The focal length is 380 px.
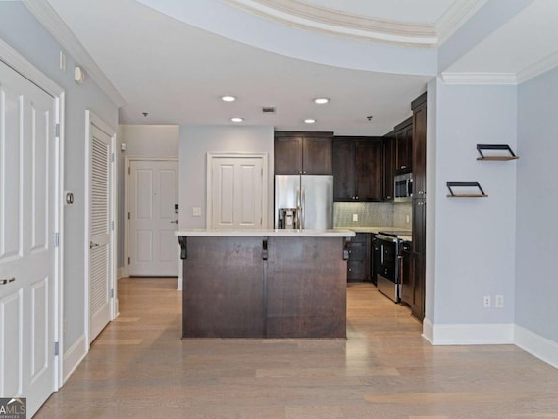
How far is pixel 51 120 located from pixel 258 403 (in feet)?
7.74

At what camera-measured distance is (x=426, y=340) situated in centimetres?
375

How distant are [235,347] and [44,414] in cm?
158

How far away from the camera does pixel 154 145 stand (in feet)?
22.7

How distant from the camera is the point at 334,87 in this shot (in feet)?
12.7

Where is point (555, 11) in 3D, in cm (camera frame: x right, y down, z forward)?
(170, -122, 237)

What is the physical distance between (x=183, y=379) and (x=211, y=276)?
109cm

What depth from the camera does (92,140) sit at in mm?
3546

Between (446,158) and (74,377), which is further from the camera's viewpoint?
(446,158)

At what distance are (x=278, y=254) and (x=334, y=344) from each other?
3.31ft

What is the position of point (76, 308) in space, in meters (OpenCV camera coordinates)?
(-1.66, 0.81, 3.15)

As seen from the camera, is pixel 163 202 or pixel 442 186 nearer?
pixel 442 186

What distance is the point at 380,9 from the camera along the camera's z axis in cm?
310

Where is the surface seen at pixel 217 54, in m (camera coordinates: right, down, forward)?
(-0.49, -1.23, 3.05)

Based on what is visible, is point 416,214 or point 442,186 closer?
point 442,186

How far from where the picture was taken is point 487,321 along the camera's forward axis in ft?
12.0

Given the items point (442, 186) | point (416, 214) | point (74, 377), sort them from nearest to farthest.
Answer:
point (74, 377)
point (442, 186)
point (416, 214)

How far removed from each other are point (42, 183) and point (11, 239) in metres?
0.51

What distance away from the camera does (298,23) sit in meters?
3.10

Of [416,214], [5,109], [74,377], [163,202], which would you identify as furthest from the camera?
[163,202]

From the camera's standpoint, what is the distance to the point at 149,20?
8.15ft

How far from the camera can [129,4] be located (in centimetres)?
230

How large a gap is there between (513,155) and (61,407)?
13.5 feet
